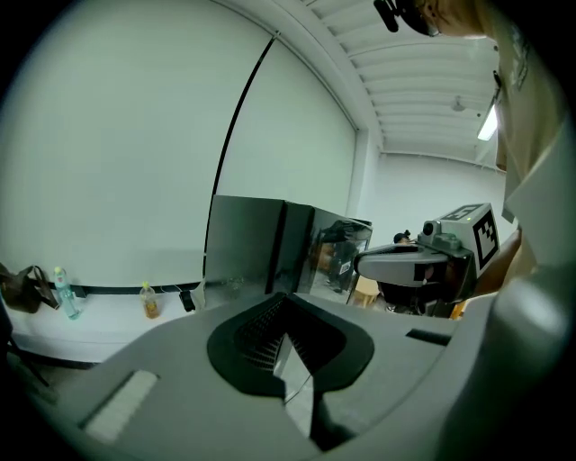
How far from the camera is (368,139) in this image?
5.469 ft

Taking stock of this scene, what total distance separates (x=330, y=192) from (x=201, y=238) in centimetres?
139.1

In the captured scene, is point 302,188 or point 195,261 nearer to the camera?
point 195,261

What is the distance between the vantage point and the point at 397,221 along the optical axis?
2160 mm

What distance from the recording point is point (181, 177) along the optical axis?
55.9 centimetres

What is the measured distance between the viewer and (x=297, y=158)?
107.6cm

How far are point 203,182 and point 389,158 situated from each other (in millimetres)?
3233

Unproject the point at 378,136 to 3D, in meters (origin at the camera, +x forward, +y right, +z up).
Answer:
(1.895, 1.659, 1.649)

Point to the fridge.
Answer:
[262,244]

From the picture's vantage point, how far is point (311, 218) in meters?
0.144

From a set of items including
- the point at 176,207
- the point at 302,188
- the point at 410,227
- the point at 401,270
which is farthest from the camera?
the point at 410,227

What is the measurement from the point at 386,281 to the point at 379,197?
290.8cm

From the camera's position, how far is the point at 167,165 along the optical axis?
497mm

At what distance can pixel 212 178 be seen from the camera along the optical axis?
2.211ft

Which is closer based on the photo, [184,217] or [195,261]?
[184,217]

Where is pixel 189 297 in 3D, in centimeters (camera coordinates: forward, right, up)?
(64.9, -56.8, -41.1)

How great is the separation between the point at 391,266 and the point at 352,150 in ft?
7.101

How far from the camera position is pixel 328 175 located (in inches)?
55.84
